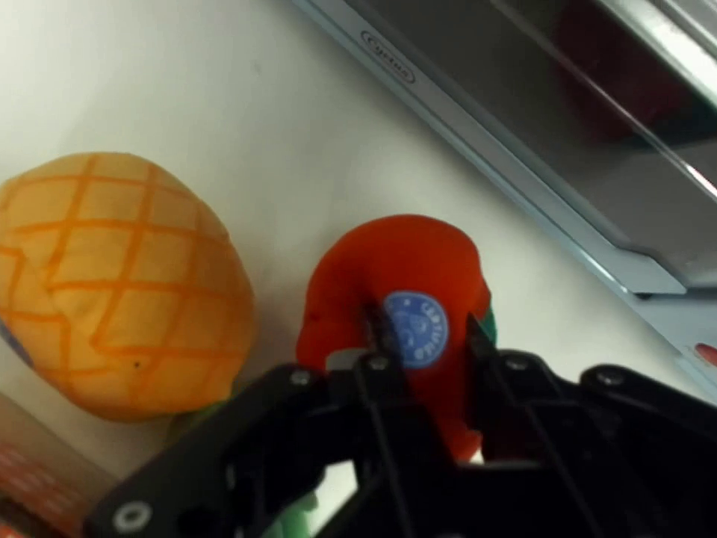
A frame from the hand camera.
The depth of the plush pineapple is 0.160 m.
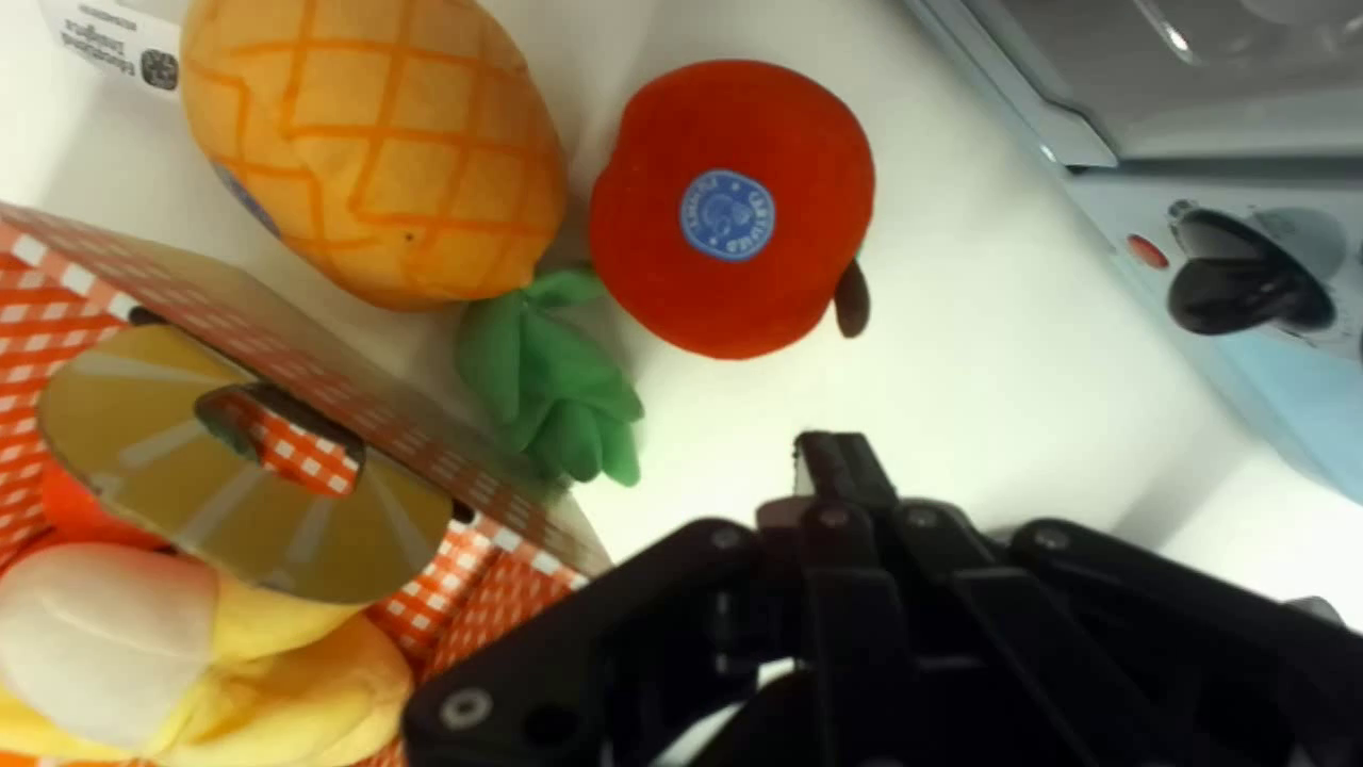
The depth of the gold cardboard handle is 0.150 m.
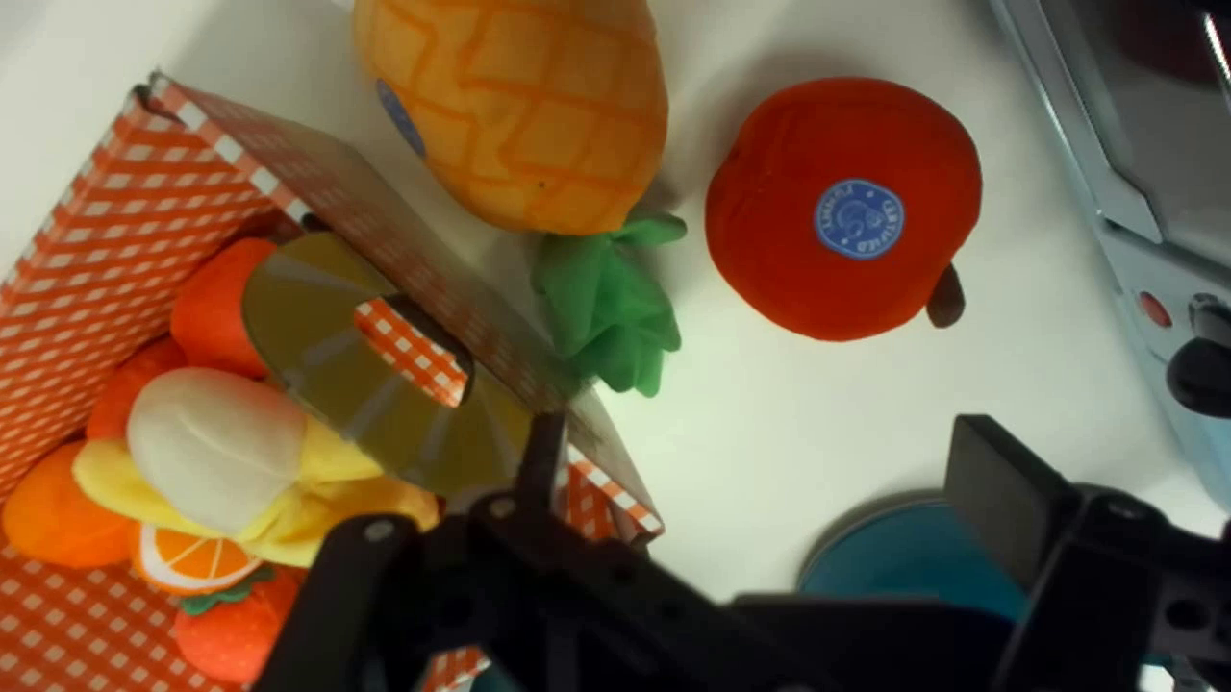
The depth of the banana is 0.233 m.
